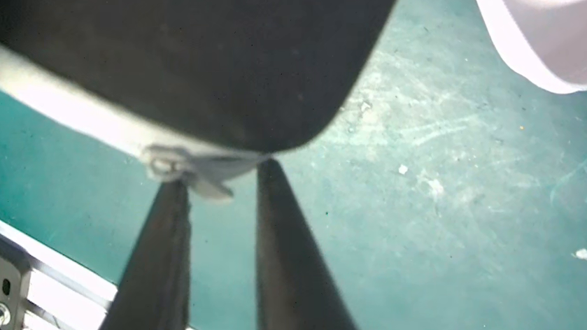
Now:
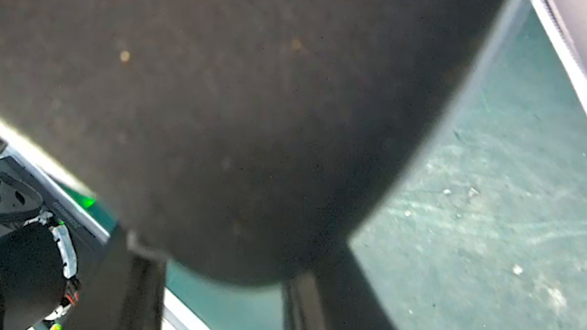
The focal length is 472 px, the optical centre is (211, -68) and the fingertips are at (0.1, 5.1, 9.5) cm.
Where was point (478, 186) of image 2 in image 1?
[370, 100]
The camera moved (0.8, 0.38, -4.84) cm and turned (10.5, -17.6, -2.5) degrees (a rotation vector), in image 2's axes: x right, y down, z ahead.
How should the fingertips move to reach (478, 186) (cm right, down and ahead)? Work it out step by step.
Same point in image 1: (370, 100)
Lens distortion: small
Corrected for the turn = (370, 100) rotated by (-10.5, 17.6, 2.5) degrees = (573, 262)
Shift in x = 573 - 478 = 95 px
Pixels from centre = 573 - 211 = 362 px
Depth = (focal length · move right - pixels from centre · move ahead) / shift = (472 · 0.8 - 362 · (-4.84)) / 95 = (377.6 - (-1752.08)) / 95 = 2129.68 / 95 = 22.4 cm
Right of the camera ≈ 12.7 cm
Down from the camera ≈ 11.3 cm
Offset = (right, down, depth) - fingertips = (12.7, 11.3, 22.4) - (0.1, 5.1, 9.5) = (12.6, 6.2, 12.9) cm
If I closed now, would that point be between the fingertips? no
